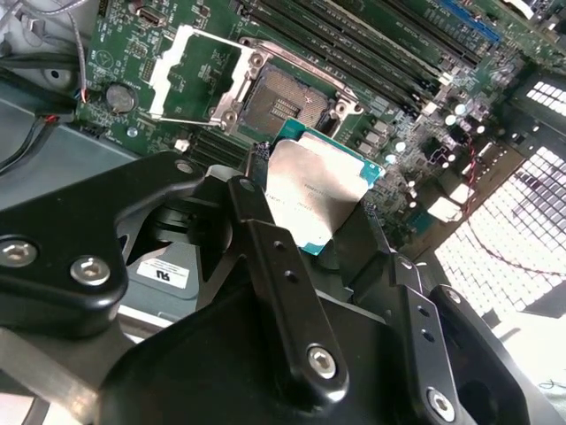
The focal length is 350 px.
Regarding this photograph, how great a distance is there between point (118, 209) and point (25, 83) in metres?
0.278

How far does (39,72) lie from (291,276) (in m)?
0.298

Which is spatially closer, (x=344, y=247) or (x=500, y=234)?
(x=344, y=247)

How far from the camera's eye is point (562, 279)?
195mm

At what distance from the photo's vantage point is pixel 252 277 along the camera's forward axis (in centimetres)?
8.2

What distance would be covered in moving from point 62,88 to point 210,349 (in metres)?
0.296

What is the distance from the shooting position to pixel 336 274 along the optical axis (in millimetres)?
305

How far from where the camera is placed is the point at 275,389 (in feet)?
0.201

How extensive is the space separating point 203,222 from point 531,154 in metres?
0.249

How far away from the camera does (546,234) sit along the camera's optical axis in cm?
21.5

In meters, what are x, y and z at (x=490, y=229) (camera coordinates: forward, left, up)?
(0.255, -0.153, -0.014)

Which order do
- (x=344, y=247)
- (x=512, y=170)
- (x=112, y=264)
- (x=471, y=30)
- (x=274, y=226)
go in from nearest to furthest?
(x=112, y=264) < (x=274, y=226) < (x=344, y=247) < (x=471, y=30) < (x=512, y=170)

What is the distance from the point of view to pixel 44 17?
249mm

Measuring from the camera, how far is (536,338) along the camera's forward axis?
0.203 metres

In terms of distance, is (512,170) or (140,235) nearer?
(140,235)

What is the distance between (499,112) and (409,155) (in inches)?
2.82

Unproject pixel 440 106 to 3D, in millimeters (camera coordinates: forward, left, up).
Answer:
(264, -120, 79)

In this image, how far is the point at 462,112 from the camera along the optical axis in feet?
0.852

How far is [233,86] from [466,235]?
0.210 meters

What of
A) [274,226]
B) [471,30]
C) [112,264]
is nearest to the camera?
[112,264]

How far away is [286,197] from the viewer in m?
0.150

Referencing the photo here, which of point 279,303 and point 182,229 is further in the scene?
point 182,229

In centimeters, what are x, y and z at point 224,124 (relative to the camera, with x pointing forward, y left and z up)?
(26.9, 4.5, 6.6)
